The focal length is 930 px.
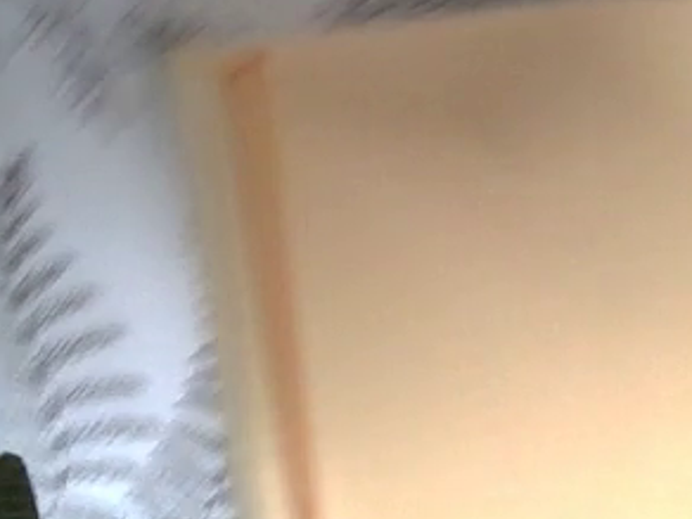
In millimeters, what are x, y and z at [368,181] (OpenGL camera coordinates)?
(3, 11, -126)

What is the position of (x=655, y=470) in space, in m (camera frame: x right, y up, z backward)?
(0.050, -0.033, -0.150)

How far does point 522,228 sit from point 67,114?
0.237 feet

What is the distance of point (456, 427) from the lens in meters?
0.138

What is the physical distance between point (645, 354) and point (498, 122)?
4.5cm

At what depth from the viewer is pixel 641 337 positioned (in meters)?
0.143

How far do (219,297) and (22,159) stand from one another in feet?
0.128

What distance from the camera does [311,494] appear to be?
135 millimetres

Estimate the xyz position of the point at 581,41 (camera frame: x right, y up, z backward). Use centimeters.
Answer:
(3.4, 3.2, -13.1)

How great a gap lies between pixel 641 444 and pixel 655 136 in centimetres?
4.9

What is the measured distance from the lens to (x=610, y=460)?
14.7 centimetres

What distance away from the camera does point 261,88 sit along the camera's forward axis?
12.0 cm

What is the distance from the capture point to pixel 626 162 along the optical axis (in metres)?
0.136

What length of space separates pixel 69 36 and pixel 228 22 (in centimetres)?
2.5

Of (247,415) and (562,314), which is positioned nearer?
(562,314)

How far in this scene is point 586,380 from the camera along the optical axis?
0.466 feet

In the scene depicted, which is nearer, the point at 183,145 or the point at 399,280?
the point at 399,280

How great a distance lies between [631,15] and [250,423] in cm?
9.4

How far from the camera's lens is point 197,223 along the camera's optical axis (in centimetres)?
15.5

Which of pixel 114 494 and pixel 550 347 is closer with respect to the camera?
pixel 550 347

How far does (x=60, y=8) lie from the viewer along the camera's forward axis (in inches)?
5.50
